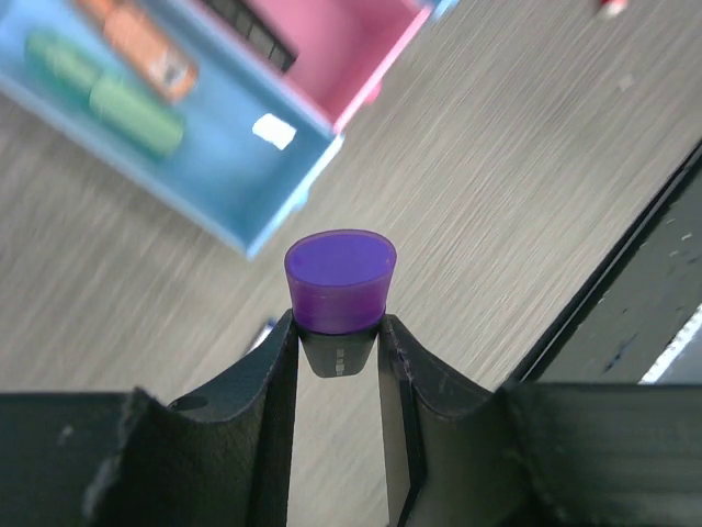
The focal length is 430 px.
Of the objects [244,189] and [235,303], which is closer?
[244,189]

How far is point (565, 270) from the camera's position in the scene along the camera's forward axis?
0.37 metres

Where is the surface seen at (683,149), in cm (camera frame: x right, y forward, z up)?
(28.7, 36.8, 10.0)

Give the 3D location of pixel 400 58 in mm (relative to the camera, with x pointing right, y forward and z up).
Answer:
(32, 283, 137)

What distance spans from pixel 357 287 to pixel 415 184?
218mm

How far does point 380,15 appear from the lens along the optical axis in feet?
0.78

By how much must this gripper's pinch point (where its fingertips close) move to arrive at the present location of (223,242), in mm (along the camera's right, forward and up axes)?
(-81, 132, 34)

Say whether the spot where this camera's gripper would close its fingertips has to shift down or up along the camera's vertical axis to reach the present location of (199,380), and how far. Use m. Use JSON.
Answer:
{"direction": "down", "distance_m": 0.062}

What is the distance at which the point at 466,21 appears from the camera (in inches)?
11.35

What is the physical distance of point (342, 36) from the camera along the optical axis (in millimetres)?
265

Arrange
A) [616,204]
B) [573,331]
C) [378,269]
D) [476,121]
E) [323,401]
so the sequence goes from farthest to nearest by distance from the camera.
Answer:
[573,331], [616,204], [323,401], [476,121], [378,269]

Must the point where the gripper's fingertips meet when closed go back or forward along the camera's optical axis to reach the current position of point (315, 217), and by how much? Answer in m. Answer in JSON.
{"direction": "forward", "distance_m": 0.145}

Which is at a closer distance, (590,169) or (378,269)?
(378,269)

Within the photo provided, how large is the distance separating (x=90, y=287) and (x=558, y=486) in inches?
11.54

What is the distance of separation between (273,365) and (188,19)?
0.17m

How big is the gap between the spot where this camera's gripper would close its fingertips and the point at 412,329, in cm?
19.9

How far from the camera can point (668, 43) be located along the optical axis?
13.25 inches

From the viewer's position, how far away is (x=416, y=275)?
0.33m

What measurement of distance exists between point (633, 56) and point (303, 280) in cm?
36.4

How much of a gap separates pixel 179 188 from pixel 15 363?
0.530 feet

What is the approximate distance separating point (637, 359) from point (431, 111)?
0.32 meters

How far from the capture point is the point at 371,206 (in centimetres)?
30.3

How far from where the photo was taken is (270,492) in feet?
0.26

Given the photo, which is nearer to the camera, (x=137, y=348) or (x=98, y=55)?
(x=98, y=55)

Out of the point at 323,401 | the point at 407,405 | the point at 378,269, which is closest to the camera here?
the point at 407,405

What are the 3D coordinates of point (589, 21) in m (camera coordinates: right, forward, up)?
(0.175, 0.313, 0.180)

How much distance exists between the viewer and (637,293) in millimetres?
395
